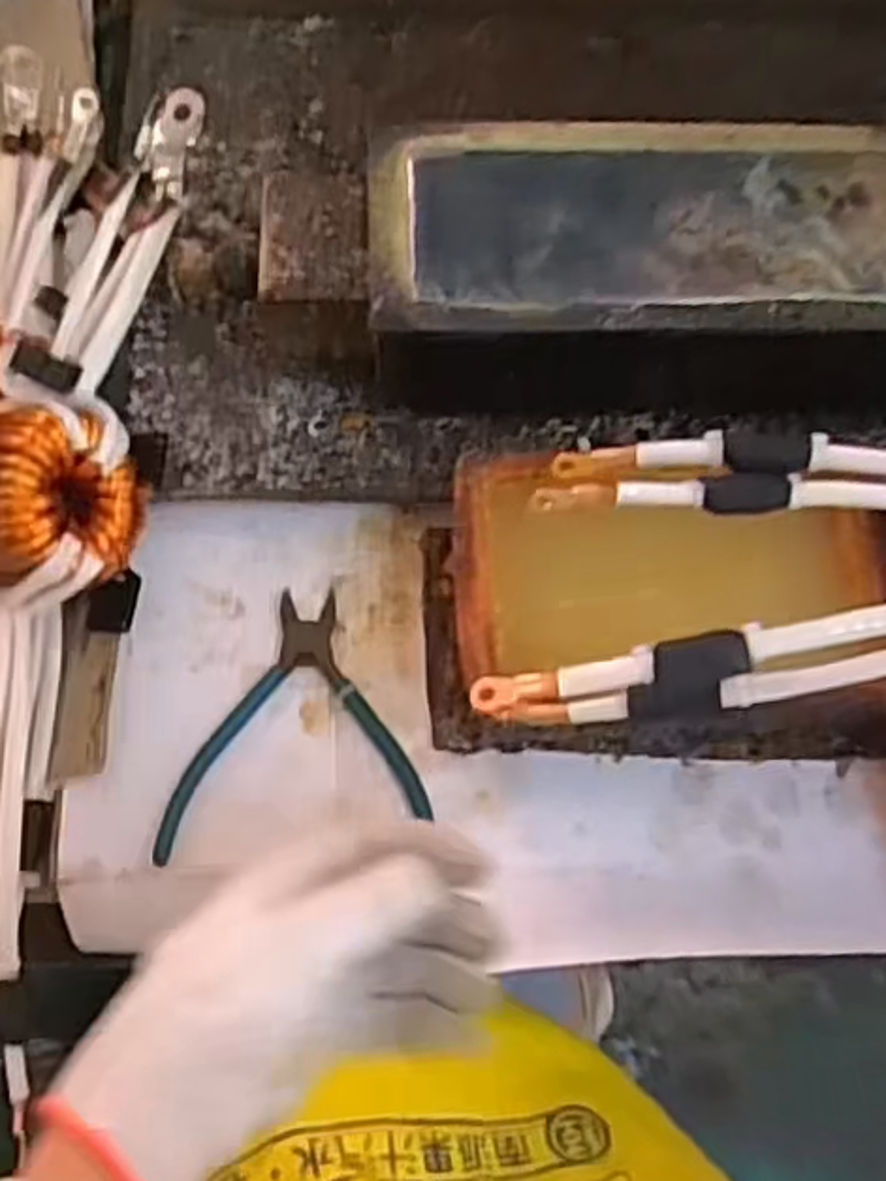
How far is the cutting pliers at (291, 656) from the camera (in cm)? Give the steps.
Edges: (161, 815), (434, 814)
True span across the view ≈ 12.9 cm
Span in the image = √((434 − 161)² + (815 − 814)²) = 273 px
Focal length ≈ 1100 px
Depth = focal length × true span ÷ span in the image = 1100 × 12.9 ÷ 273 = 52.0 cm
